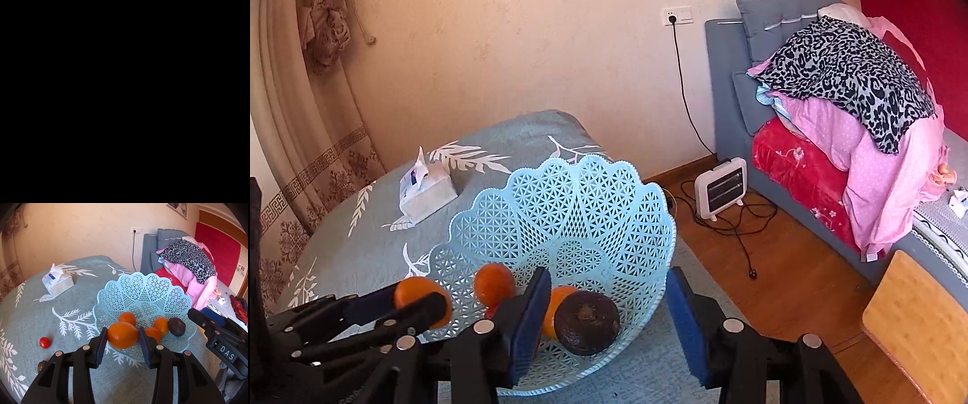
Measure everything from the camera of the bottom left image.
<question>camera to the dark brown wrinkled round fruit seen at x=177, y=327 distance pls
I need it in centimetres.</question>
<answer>15.6 centimetres or so.</answer>
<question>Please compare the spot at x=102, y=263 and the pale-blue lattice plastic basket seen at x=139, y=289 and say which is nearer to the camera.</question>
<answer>The pale-blue lattice plastic basket seen at x=139, y=289 is nearer.</answer>
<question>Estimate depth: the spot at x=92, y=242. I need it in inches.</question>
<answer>That's 34.6 inches.</answer>
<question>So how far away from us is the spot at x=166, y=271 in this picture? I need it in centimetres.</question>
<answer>122.3 centimetres, roughly.</answer>
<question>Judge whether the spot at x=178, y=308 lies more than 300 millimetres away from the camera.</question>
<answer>no</answer>
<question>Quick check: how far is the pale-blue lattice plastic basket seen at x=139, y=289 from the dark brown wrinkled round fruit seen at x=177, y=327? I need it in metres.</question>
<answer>About 0.142 metres apart.</answer>
